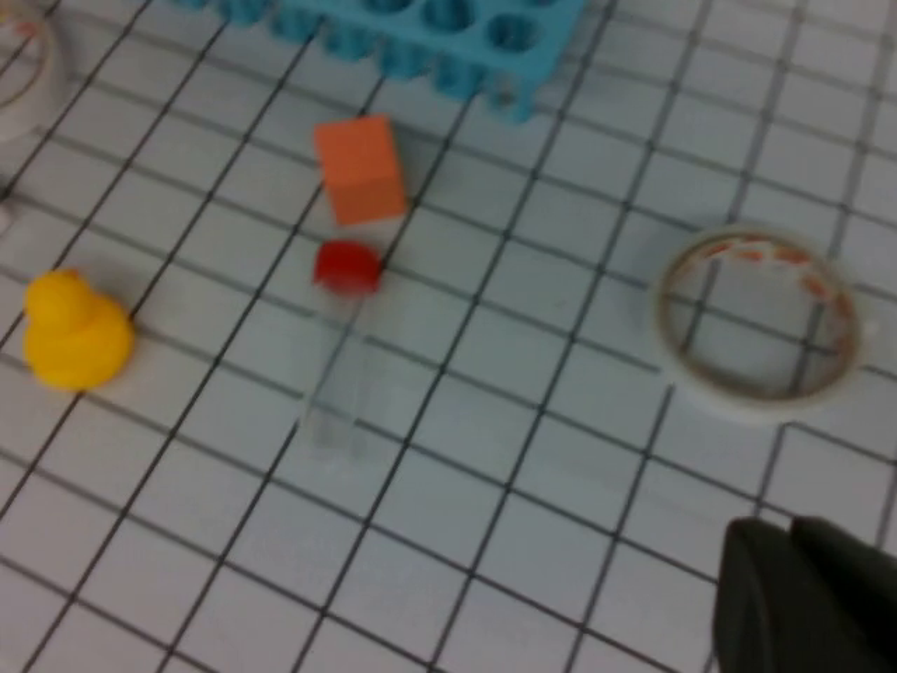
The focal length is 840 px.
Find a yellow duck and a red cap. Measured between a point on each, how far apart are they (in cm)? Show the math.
Yellow duck: at (79, 332), depth ≈ 38.1 cm
Red cap: at (346, 265), depth ≈ 41.1 cm
Gap across the image ≈ 12.1 cm
Depth gap = 41.1 − 38.1 = 3.0 cm
Total distance = √(gap across the image² + depth gap²) = √(12.1² + 3.0²) = 12.5 cm
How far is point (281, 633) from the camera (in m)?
0.355
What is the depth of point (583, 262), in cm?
43.7
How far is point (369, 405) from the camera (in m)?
0.393
